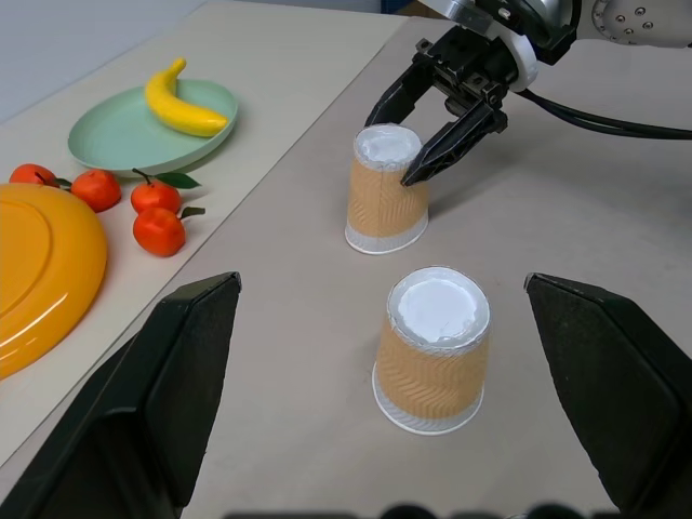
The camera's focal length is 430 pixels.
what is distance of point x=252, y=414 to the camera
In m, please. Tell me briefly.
0.268 metres, roughly.
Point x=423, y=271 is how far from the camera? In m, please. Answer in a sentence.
The camera is 0.231 metres from point x=423, y=271.
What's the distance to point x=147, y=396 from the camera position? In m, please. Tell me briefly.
0.059 metres or so.
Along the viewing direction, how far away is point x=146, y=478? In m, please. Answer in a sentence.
The depth is 0.063 metres.
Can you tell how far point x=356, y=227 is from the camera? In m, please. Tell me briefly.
Close to 0.352 metres.
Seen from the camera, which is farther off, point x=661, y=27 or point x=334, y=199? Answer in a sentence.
Point x=334, y=199 lies farther out.
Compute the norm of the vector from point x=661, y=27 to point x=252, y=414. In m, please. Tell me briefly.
approx 0.349 metres
